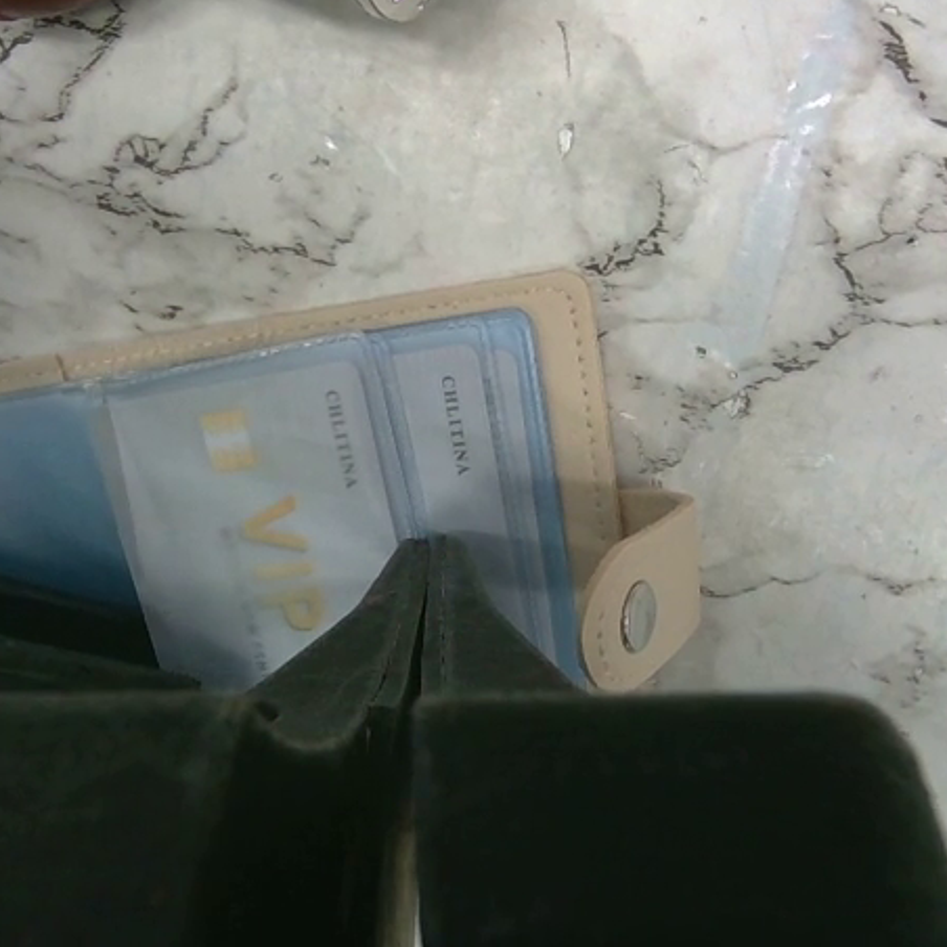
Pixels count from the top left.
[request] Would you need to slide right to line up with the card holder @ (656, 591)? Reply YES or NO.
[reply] YES
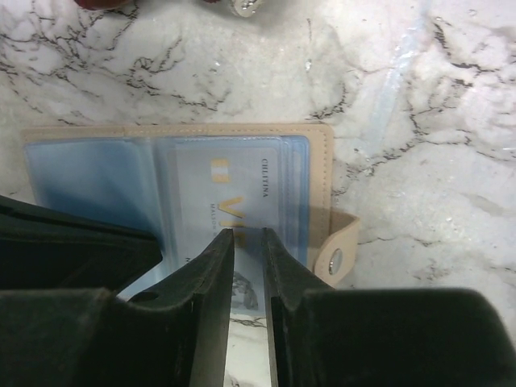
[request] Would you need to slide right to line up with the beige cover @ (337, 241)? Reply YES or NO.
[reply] YES
